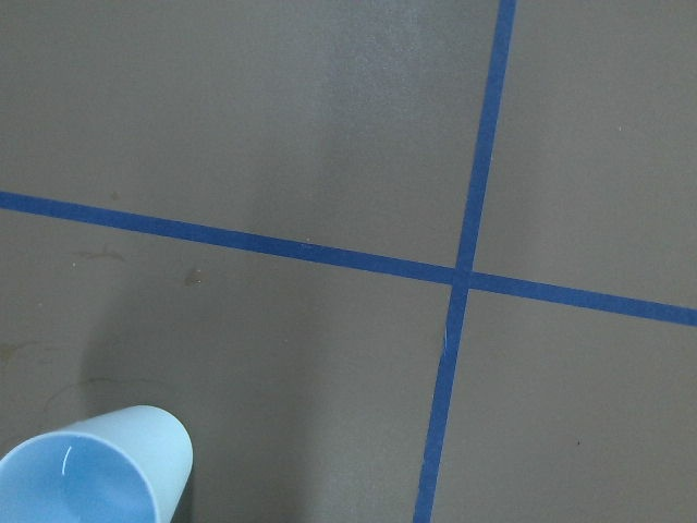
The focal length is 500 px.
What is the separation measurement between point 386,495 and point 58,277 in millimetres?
228

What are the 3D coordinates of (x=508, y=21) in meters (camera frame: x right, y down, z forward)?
(0.093, -0.140, 0.294)

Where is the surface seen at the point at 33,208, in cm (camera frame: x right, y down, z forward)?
(-18.4, -3.0, 29.2)

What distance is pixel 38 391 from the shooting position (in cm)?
29.0

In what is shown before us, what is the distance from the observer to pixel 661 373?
0.958 feet

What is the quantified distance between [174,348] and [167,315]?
0.02 m

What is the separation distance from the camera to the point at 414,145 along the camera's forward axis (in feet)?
0.96

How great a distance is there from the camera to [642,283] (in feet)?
0.96

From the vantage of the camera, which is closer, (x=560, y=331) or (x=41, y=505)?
(x=41, y=505)

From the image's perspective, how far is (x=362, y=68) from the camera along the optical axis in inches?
11.55

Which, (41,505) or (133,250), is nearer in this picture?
(41,505)

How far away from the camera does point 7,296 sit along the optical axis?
0.954 ft

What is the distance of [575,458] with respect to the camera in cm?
29.1

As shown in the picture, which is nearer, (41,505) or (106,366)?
(41,505)

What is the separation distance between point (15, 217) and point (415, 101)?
0.24 meters

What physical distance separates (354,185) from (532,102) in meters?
0.12

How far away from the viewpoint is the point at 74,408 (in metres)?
0.29

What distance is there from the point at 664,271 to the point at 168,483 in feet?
0.96

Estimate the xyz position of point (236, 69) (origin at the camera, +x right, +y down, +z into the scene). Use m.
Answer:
(-0.065, -0.111, 0.293)

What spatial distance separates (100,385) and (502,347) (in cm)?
23.4

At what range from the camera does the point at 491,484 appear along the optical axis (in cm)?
29.1
